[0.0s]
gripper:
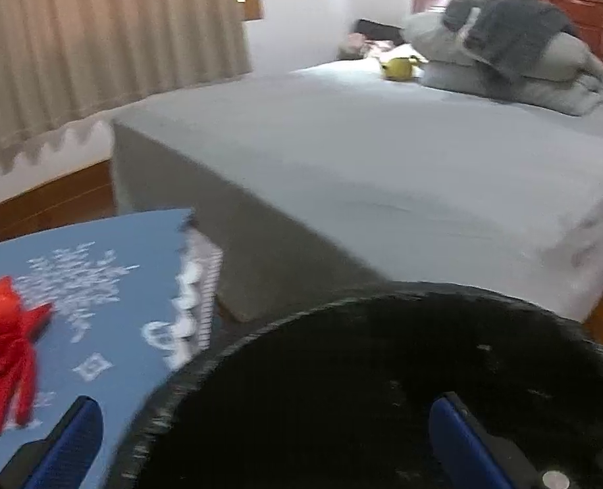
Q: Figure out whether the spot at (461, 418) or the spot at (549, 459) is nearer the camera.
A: the spot at (461, 418)
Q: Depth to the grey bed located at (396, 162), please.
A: about 27.4 in
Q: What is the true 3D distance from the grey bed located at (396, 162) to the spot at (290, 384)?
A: about 20.5 in
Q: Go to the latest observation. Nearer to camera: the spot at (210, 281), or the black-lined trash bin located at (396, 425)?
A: the black-lined trash bin located at (396, 425)
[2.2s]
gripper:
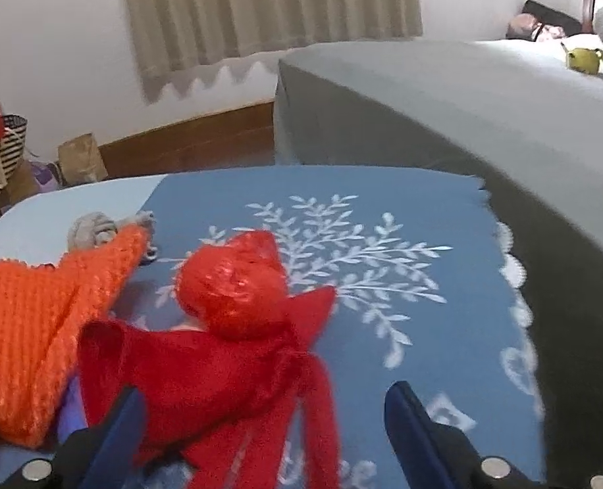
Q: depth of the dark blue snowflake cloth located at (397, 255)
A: about 11.0 in
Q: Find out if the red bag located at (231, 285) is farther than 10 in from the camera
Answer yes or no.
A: no
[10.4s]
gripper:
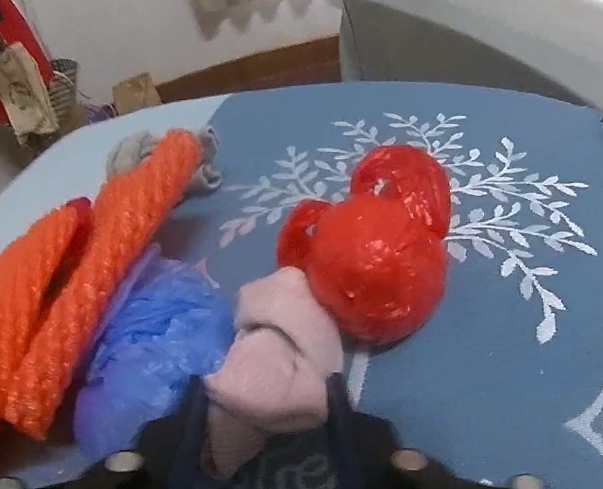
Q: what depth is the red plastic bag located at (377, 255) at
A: about 4.7 in
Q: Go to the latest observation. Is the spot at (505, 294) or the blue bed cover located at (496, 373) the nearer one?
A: the blue bed cover located at (496, 373)
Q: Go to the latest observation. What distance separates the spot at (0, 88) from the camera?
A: about 38.6 in
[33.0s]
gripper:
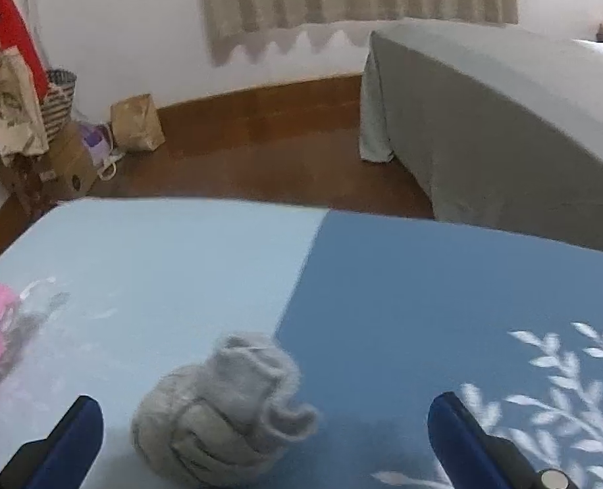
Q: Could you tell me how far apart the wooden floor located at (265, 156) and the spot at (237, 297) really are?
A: about 57.4 in
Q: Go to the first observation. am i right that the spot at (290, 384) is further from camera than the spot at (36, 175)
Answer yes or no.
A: no
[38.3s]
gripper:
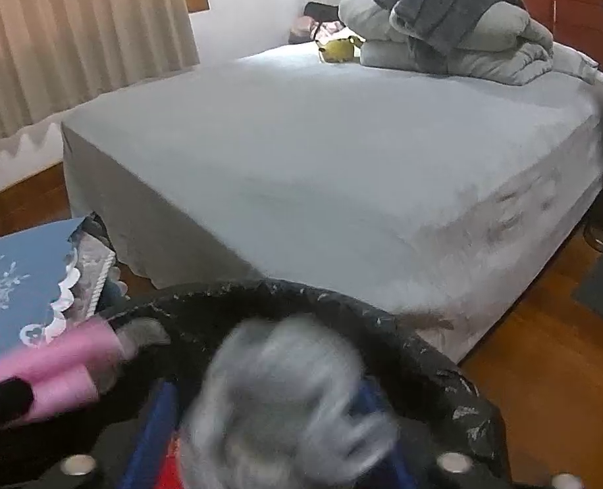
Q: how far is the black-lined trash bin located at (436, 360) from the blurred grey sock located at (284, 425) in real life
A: about 6.8 in
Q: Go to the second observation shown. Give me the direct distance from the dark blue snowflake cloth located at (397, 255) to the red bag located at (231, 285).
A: about 5.6 in
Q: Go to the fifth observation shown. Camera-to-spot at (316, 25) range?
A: about 100.5 in
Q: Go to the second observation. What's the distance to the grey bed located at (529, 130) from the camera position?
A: about 23.7 in
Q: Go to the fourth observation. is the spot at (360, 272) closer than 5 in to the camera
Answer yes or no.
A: no
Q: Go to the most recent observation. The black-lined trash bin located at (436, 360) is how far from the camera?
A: about 9.1 in
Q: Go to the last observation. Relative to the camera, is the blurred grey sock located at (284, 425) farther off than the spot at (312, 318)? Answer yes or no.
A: no
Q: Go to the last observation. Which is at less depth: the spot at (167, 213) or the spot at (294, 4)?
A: the spot at (167, 213)
